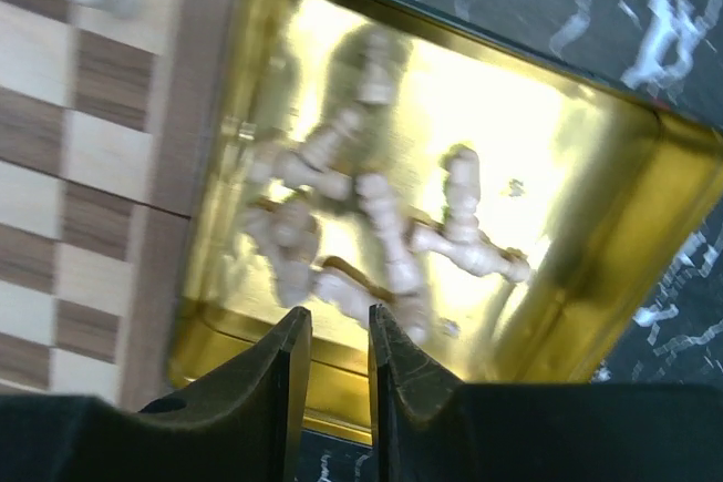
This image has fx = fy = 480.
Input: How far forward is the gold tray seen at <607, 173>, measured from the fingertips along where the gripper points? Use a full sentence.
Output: To be level with the gold tray seen at <607, 173>, the gripper must still advance 78 mm.
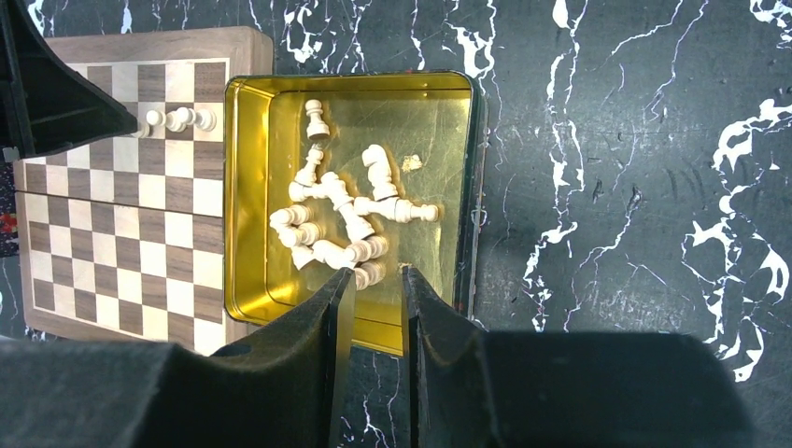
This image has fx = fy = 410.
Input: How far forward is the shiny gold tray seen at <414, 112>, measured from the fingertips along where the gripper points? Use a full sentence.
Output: To be level with the shiny gold tray seen at <414, 112>, the gripper must still advance 157 mm.
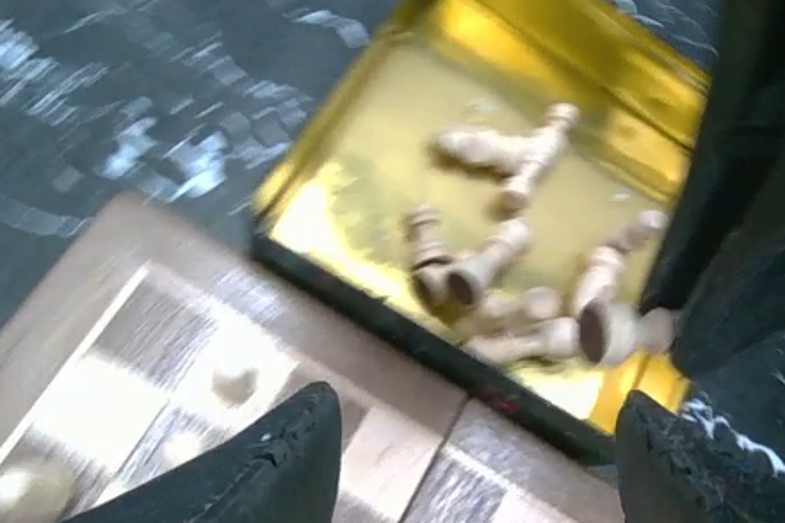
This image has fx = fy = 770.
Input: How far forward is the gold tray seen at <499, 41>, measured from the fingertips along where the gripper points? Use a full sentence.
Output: To be level with the gold tray seen at <499, 41>, the gripper must still advance 245 mm.
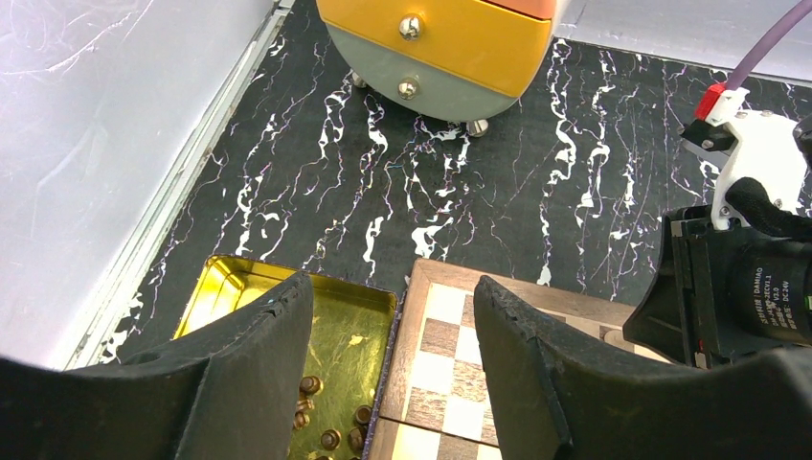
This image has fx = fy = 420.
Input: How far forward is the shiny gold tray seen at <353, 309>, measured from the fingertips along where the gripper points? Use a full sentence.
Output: To be level with the shiny gold tray seen at <353, 309>, the gripper must still advance 112 mm.
